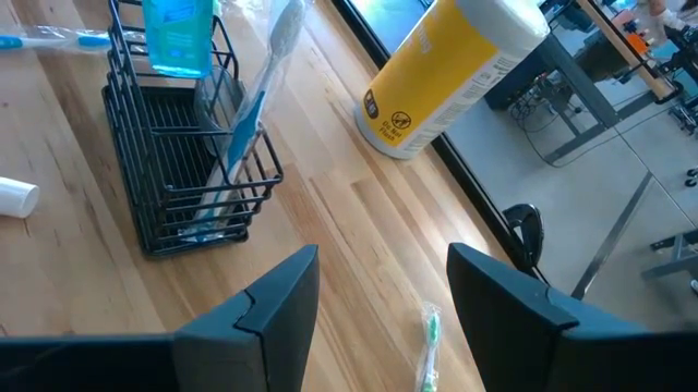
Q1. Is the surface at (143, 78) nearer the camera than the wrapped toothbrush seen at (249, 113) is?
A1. No

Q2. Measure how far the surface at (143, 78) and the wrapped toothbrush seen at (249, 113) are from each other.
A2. Just about 177 millimetres.

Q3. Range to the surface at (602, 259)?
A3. Its depth is about 2421 millimetres.

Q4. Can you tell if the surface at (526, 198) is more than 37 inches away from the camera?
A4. Yes

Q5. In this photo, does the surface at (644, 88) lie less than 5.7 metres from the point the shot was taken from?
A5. Yes

